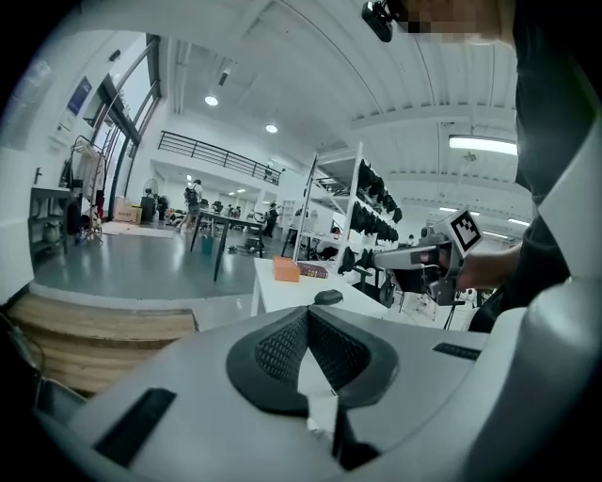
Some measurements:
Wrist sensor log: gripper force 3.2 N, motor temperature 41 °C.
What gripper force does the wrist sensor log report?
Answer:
The log reports a gripper force of 3.2 N.
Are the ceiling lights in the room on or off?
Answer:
On
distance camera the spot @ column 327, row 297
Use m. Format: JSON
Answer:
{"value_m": 0.61}
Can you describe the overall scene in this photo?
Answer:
This is a wide fisheye view of a bright, high-ceilinged indoor workspace with white walls, a shiny grey floor and a railed upper level. Tables and a rack loaded with rows of dark items stand in the room, and at least one person is in the background. A gripper fills the foreground, and part of a person in dark clothing is at the right beside a device with a black-and-white square marker.
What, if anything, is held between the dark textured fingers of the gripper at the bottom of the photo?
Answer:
Nothing clearly visible
